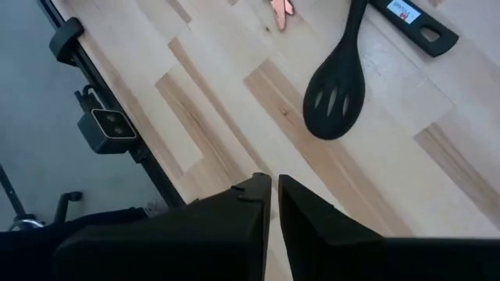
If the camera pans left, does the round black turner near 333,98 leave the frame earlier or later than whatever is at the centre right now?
earlier
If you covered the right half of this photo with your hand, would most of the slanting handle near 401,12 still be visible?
no
